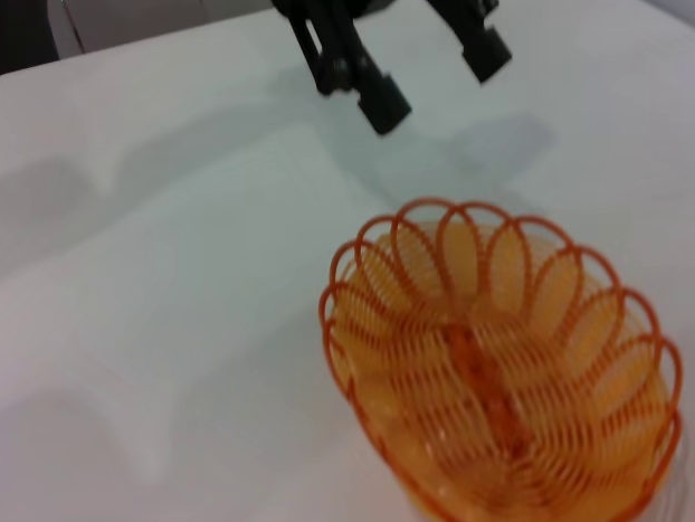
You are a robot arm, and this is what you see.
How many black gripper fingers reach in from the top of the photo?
Two
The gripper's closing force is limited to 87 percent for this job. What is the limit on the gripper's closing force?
87 percent
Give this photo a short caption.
Orange woven basket below a black gripper
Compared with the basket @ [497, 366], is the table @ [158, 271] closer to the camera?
no
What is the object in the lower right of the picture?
It is a woven basket with a looped rim.
